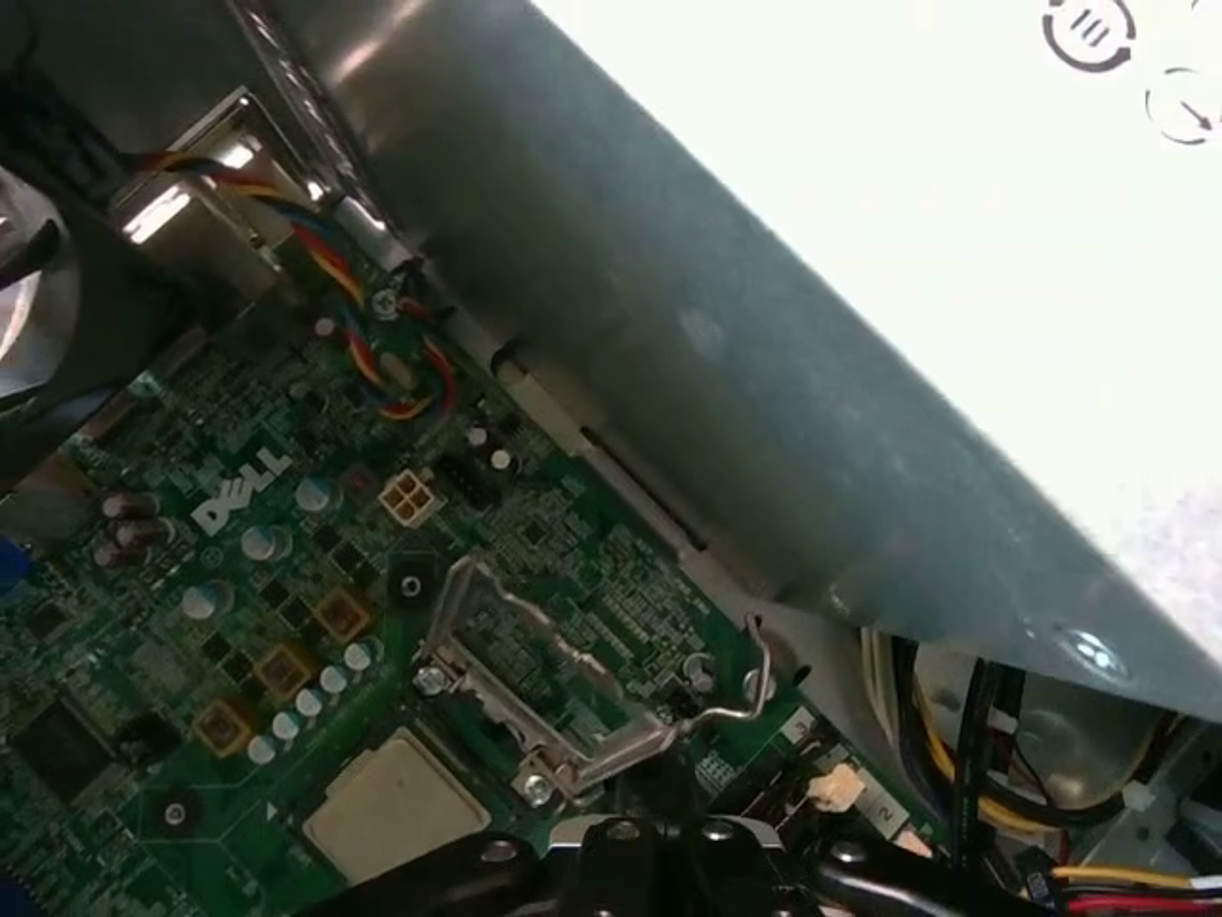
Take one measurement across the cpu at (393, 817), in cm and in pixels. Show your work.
True span ≈ 3.3 cm
Endpoints: (339, 869), (446, 768)
Apparent span = √((446 - 339)² + (869 - 768)²) = 147 px
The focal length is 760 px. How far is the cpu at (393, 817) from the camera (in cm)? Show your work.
Depth = focal length × true span / apparent span = 760 × 3.3 / 147 = 17.1 cm
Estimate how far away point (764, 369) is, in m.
0.069
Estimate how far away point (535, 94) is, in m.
0.062
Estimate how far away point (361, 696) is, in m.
0.180
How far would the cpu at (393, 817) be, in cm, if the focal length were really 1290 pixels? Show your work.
Depth = focal length × true span / apparent span = 1290 × 3.3 / 147 = 29.0 cm
